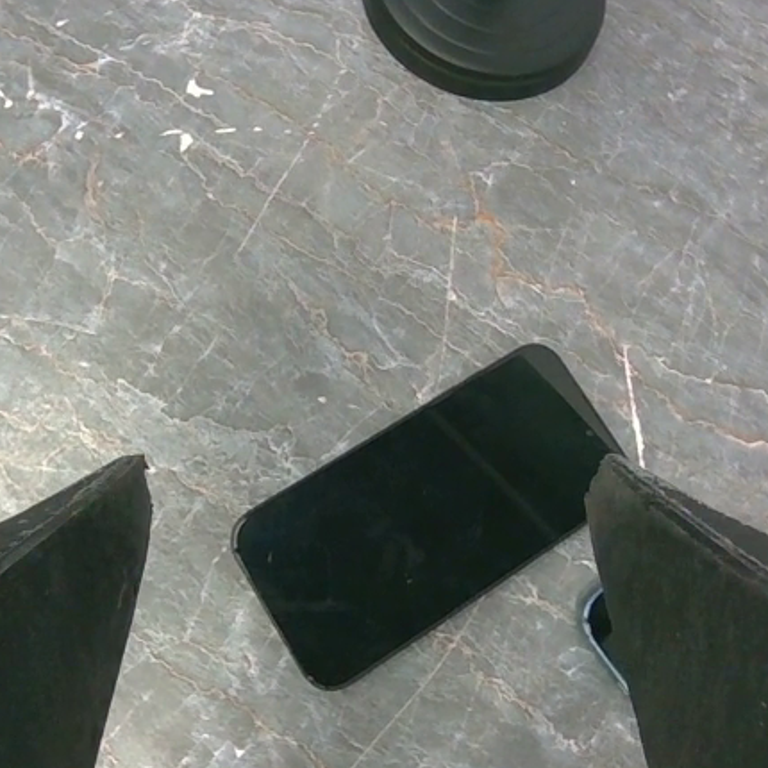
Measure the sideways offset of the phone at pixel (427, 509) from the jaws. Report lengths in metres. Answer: 0.021 meters right
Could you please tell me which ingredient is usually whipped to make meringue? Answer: Egg whites, usually with sugar
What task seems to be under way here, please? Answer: Possibly picking up a phone
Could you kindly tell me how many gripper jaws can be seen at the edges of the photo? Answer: Two gripper jaws can be seen, one on each side.
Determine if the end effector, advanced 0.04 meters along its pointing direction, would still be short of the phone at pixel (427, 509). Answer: Yes
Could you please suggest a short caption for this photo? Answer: Gripper above a marbled grey surface
